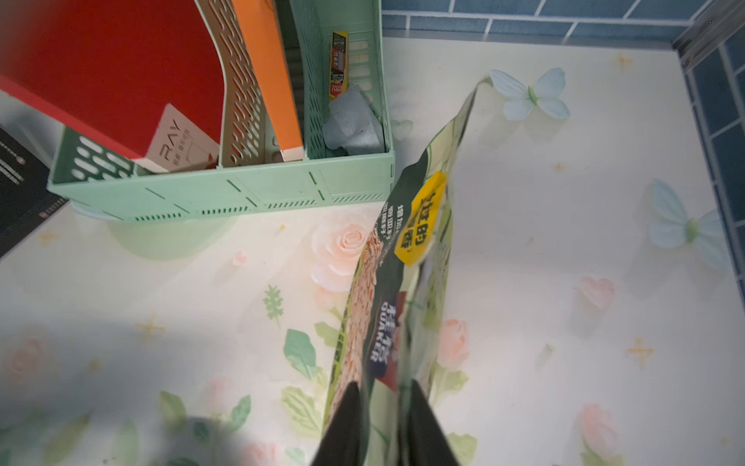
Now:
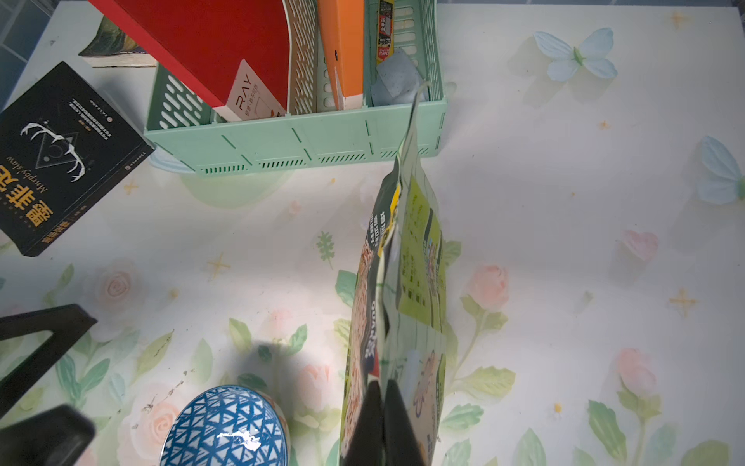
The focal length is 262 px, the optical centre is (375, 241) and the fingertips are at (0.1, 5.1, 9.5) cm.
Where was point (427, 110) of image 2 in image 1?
[373, 162]
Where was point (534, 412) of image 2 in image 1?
out of view
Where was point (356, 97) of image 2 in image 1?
[295, 150]
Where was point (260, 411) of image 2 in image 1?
out of view
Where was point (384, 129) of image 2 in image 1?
[332, 178]
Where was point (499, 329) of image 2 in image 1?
[460, 390]
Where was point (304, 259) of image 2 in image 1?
[249, 317]
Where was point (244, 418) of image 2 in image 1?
out of view
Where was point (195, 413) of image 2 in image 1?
out of view
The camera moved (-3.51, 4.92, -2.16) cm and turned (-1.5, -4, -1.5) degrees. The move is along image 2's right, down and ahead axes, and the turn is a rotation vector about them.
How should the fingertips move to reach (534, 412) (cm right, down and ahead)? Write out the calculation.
In image 1: out of view, so can't triangulate
Estimated depth ≈ 27.0 cm
Right of the camera ≈ 16.4 cm
Down from the camera ≈ 16.5 cm
Offset = (right, down, depth) - fingertips = (16.4, 16.5, 27.0) - (0.1, 5.1, 9.5) = (16.3, 11.4, 17.5) cm
Between the fingers? no
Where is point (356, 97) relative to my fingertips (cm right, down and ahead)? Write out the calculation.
In image 1: (295, 150)
Lens distortion: small, but non-square pixels can throw off triangulation
Estimated depth ≈ 26.5 cm
Right of the camera ≈ -2.0 cm
Down from the camera ≈ -13.6 cm
Offset = (right, down, depth) - fingertips = (-2.0, -13.6, 26.5) - (0.1, 5.1, 9.5) = (-2.1, -18.7, 17.0) cm
Between the fingers? no
